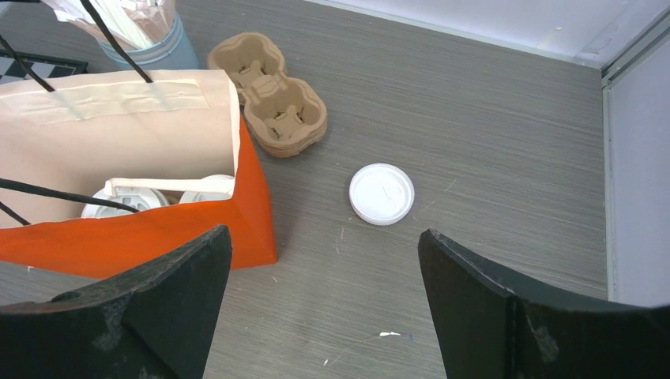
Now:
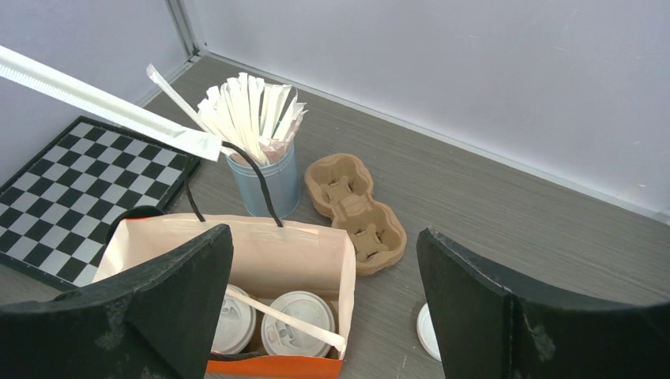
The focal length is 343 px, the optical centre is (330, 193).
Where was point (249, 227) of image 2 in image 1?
[115, 92]
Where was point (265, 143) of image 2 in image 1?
[131, 7]
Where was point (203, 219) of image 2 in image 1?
[51, 88]
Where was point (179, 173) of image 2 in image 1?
hidden
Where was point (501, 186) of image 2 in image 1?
[424, 51]
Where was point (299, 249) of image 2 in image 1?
[189, 116]
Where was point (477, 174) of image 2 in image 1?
[399, 42]
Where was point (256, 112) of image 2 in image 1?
out of view
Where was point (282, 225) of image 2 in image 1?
[151, 79]
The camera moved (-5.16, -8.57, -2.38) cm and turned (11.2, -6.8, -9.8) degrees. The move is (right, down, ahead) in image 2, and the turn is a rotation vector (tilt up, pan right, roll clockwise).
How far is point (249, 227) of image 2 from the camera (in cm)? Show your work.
Same point in image 1: (115, 92)
Lens distortion: small
With the camera's turn undone = (115, 92) rotated by (-11.2, 6.8, 9.8) degrees = (188, 137)
Shift in y = 137 - 227 = -90 px
Pixels from centre = 137 - 193 = -56 px
Depth = (focal length × move down - pixels from centre × move ahead) / shift = (343 × (-8.57) - (-56) × (-2.38)) / (-90) = (-2939.51 - 133.28) / (-90) = -3072.79 / (-90) = 34.1 cm
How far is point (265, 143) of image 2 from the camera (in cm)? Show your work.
Same point in image 1: (131, 7)
Lens distortion: small
With the camera's turn undone = (131, 7) rotated by (-11.2, 6.8, 9.8) degrees = (220, 70)
Shift in y = 70 - 143 = -73 px
Pixels from centre = 70 - 193 = -123 px
Depth = (focal length × move down - pixels from centre × move ahead) / shift = (343 × (-8.57) - (-123) × (-2.38)) / (-73) = (-2939.51 - 292.74) / (-73) = -3232.25 / (-73) = 44.3 cm
